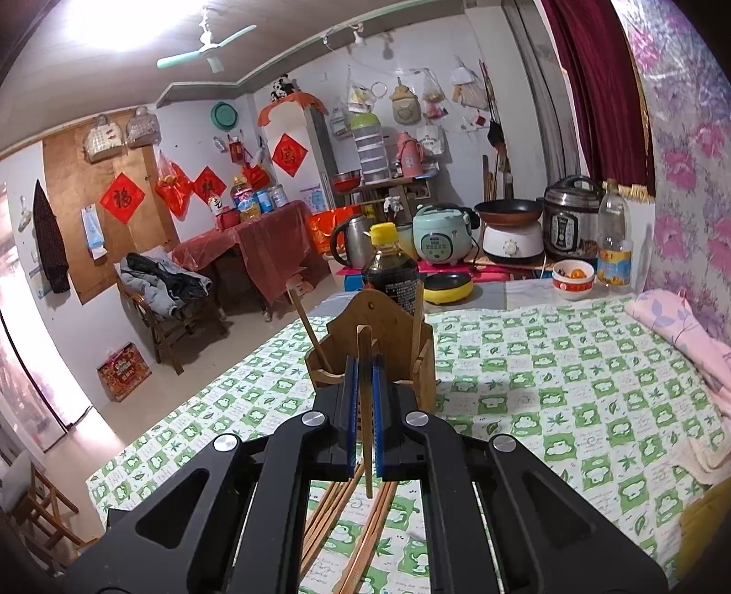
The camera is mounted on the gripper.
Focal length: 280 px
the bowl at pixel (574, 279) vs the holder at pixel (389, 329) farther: The bowl
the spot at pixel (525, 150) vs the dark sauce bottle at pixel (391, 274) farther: The spot at pixel (525, 150)
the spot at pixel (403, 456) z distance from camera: 7cm
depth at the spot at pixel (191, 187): 220cm
